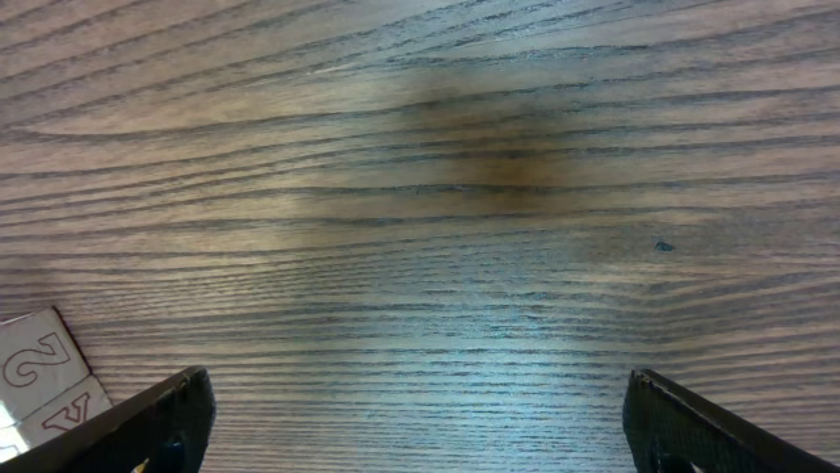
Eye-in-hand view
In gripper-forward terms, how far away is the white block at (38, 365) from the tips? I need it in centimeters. 4.4 centimeters
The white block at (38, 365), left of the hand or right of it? left
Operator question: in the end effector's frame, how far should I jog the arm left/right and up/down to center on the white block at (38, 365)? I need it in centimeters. left 13.5 centimeters; down 3.4 centimeters
